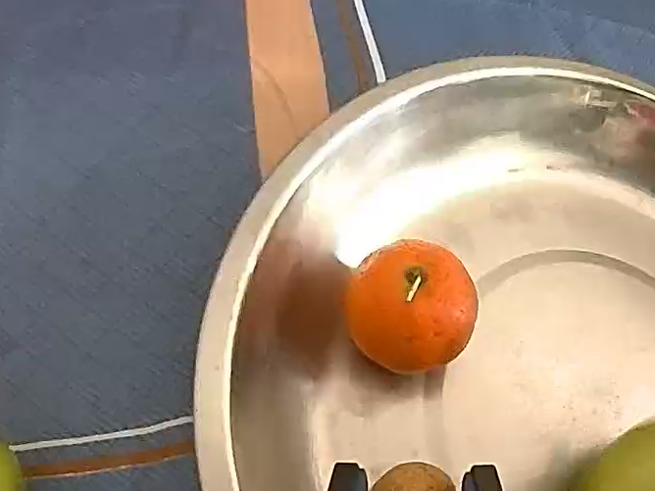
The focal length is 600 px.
Q1. How far away does the orange at <409, 302> sit from the point where this was shot? [m]
A1. 0.149 m

Q2. Width across the orange at <409, 302>, please. [m]
A2. 0.034 m

